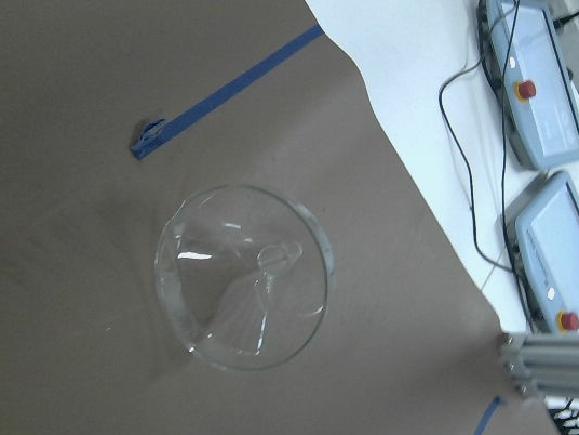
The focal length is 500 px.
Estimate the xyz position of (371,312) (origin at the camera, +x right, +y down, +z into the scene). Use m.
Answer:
(0.071, 0.082, 0.432)

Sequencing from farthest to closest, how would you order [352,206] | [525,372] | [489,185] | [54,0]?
[489,185] > [525,372] > [352,206] > [54,0]

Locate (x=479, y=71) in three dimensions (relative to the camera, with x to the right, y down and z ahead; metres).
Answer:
(0.301, -0.231, 0.801)

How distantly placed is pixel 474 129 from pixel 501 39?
0.527 feet

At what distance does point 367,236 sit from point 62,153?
0.255m

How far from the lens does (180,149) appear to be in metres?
0.355

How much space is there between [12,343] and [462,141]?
64.6cm

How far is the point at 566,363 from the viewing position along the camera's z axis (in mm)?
474

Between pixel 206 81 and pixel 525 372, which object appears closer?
pixel 206 81

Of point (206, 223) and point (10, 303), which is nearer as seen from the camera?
point (10, 303)

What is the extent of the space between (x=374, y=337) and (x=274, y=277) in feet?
0.372

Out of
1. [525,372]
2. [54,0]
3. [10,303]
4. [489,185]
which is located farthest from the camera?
[489,185]

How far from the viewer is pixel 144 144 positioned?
0.339 meters

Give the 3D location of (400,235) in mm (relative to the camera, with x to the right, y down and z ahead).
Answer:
(104, 17, 470)

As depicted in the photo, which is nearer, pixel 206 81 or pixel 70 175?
pixel 70 175

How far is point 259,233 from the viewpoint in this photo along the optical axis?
379 mm

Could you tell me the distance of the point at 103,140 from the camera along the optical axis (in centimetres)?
32.4

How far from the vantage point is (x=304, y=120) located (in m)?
0.427

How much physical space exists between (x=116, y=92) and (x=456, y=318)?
371 mm

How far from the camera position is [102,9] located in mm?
342

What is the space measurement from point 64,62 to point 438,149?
1.698ft

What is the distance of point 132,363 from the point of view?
1.008 ft

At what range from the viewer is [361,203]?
0.448 m
